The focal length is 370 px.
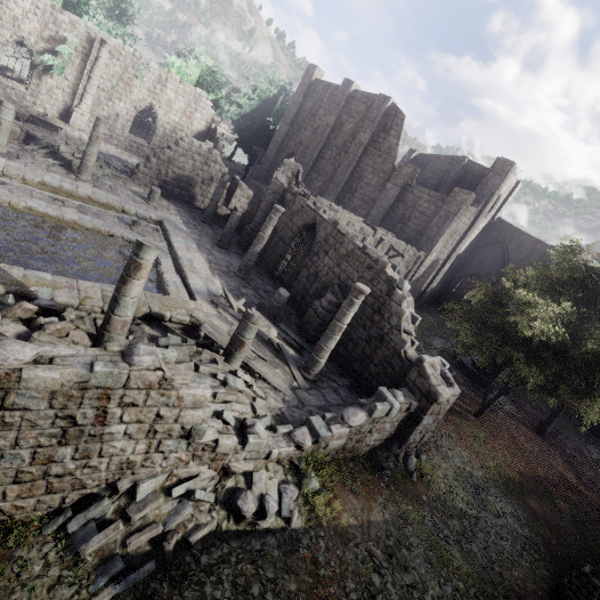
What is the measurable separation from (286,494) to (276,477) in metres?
0.49

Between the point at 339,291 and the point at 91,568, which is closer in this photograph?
the point at 91,568

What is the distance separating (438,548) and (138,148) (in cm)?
3265

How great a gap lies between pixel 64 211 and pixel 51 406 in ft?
41.5

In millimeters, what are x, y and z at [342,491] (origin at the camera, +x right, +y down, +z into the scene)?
(1236, 5436, 10783)

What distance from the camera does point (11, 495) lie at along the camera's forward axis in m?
6.40

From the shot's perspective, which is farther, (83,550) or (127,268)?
(127,268)

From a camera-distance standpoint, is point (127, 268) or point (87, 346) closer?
point (127, 268)

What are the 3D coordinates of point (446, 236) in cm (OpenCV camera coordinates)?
(1104, -484, 2697)

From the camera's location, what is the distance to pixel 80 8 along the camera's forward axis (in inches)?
1042

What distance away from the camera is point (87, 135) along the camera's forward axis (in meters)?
26.8

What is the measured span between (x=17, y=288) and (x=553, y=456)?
24317 mm

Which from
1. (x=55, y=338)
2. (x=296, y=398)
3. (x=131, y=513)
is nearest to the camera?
(x=131, y=513)

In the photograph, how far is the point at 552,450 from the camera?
20.1m

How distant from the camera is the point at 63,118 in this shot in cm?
2679

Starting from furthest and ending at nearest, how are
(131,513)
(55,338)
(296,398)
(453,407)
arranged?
(453,407), (296,398), (55,338), (131,513)

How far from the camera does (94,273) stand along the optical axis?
1289 centimetres

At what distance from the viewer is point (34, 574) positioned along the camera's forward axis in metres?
6.32

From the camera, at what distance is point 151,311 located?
11.5 meters

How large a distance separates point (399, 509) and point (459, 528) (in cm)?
225

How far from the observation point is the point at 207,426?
7.73m

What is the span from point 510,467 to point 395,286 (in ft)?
32.3

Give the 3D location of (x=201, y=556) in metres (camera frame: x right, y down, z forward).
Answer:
(-1.97, 5.09, 7.67)
